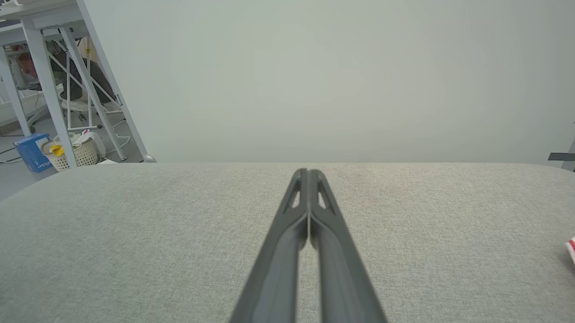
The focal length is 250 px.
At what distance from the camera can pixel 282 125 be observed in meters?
0.624

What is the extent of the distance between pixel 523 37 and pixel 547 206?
32.6cm

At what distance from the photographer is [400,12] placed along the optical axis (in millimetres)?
437

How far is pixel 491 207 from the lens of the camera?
11.25 inches

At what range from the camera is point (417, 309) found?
198 millimetres

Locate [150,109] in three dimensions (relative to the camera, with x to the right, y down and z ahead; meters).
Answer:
(-0.386, -0.149, 0.709)

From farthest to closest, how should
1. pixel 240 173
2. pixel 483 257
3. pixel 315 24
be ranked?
pixel 315 24
pixel 240 173
pixel 483 257

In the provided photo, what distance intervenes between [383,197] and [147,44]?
0.648m

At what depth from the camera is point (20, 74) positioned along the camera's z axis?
1.715 metres

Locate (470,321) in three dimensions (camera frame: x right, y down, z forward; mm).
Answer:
(143, 125, 185)

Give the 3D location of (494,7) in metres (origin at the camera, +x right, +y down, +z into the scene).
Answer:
(0.364, -0.271, 0.396)

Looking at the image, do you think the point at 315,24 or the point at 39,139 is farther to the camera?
the point at 39,139

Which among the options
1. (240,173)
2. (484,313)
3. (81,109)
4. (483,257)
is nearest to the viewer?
(484,313)

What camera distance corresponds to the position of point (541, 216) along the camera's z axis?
0.876 feet

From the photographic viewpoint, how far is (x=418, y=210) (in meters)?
0.294

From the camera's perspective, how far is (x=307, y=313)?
0.206 m

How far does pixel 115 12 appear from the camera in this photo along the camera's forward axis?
58.8 centimetres

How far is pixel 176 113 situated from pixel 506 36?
2.501 feet

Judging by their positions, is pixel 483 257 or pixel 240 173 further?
pixel 240 173

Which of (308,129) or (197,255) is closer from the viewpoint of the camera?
(197,255)

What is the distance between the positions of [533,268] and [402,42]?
1.362 feet

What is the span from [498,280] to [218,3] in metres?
0.633

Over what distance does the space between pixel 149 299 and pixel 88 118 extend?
2256 mm
